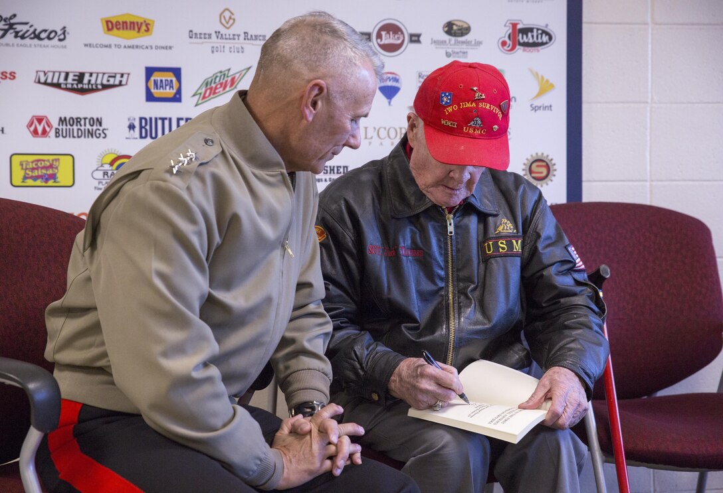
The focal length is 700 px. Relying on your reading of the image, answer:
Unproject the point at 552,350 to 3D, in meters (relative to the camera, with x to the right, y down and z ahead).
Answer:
(0.48, 0.26, 1.77)

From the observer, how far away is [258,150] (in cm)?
133

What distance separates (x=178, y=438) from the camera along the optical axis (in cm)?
116

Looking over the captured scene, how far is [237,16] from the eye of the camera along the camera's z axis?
2250 mm

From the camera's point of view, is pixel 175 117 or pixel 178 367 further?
pixel 175 117

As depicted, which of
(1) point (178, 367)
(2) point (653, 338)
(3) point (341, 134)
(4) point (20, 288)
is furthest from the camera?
(2) point (653, 338)

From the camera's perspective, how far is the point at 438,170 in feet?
5.76

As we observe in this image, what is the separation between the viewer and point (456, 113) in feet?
5.64

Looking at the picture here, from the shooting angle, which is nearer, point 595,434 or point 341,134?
point 341,134

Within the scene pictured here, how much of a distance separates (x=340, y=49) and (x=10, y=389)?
103 centimetres

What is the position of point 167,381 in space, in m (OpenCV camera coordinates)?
(-0.30, 0.21, 1.10)

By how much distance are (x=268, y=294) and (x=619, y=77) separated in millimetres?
1708

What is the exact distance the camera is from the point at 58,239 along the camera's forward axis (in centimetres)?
175

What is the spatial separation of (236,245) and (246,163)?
6.5 inches

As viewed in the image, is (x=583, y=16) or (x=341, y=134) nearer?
(x=341, y=134)

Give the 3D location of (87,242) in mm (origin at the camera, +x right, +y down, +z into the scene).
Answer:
(-488, -7, 1252)

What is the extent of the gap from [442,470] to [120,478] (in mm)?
709

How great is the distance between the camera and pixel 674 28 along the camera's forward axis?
8.13ft

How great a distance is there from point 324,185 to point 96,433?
132 cm

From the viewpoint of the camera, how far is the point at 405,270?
179 centimetres

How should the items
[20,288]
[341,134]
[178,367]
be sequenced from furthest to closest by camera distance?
[20,288] → [341,134] → [178,367]

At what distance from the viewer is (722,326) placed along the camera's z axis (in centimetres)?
220

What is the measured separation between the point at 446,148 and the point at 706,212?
1.32 m
